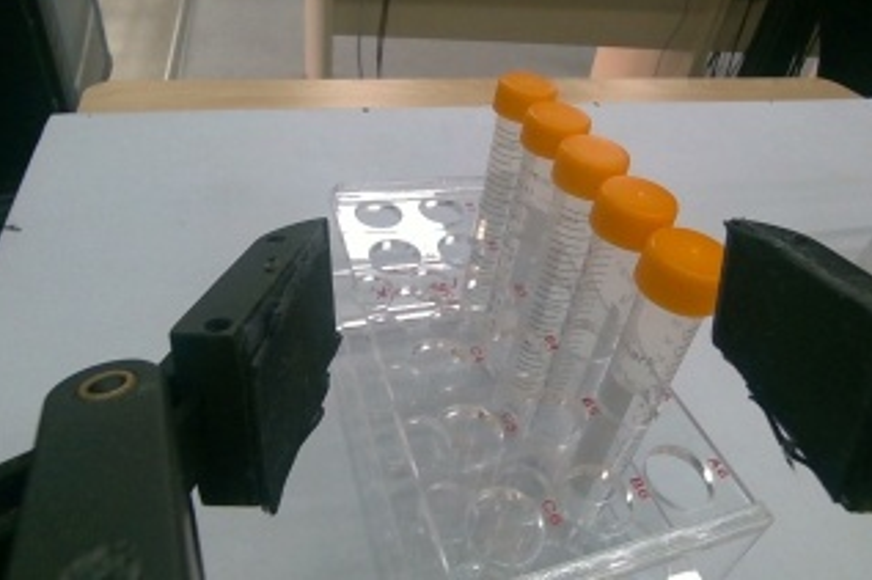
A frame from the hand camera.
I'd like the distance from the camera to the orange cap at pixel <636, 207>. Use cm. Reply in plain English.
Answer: Looking through the camera, the orange cap at pixel <636, 207> is about 14.8 centimetres away.
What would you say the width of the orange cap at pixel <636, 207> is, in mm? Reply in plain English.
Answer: The physical width of the orange cap at pixel <636, 207> comes out to 18 millimetres.
